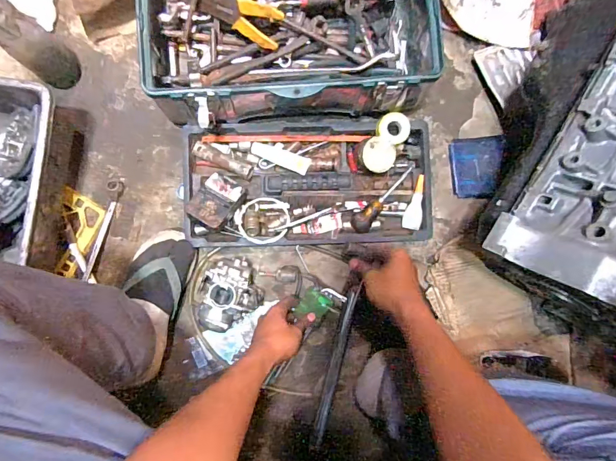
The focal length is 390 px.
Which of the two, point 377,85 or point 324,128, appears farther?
point 324,128

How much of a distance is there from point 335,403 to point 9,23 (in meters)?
0.770

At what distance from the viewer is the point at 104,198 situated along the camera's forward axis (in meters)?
0.696

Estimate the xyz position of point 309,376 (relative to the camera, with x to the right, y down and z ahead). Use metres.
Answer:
(0.002, 0.263, 0.704)

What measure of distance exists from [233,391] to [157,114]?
0.531 m

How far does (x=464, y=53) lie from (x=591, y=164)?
36.7 cm

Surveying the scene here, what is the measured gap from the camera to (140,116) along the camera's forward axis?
717mm

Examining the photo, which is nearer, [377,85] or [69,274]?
[377,85]

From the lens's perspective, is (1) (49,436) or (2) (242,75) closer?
(1) (49,436)

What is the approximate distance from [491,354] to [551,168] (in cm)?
35.1

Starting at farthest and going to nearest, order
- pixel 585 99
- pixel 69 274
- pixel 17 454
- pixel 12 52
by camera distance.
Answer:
1. pixel 69 274
2. pixel 12 52
3. pixel 585 99
4. pixel 17 454

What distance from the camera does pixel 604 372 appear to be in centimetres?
65.7

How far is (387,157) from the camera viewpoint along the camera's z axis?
0.658 meters

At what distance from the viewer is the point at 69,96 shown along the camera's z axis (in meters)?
0.704

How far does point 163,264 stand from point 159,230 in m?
0.077

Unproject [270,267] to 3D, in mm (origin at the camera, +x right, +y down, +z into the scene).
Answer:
(-69, 68, 713)

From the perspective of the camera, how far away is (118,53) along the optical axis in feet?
2.331

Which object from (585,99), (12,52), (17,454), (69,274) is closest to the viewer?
(17,454)

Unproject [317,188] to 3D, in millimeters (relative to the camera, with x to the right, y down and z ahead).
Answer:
(15, -72, 674)

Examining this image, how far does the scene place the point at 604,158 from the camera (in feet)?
1.577

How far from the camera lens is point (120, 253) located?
684 mm

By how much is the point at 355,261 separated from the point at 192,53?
18.29 inches

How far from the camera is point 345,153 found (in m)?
0.704
